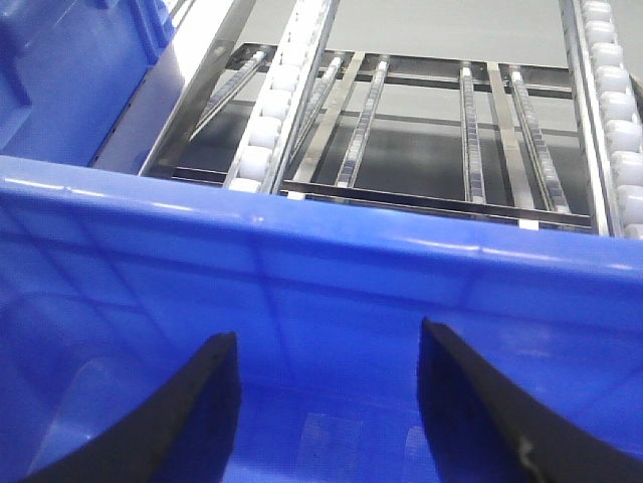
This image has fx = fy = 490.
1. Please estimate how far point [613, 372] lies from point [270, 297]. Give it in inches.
5.2in.
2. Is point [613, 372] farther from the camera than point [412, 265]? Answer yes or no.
Yes.
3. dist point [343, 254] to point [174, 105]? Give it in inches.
12.2in.
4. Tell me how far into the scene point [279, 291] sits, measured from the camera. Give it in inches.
7.3in.
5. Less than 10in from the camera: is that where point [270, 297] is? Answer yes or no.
Yes.
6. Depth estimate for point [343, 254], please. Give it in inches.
6.2in.
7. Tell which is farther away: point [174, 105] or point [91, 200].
Point [174, 105].
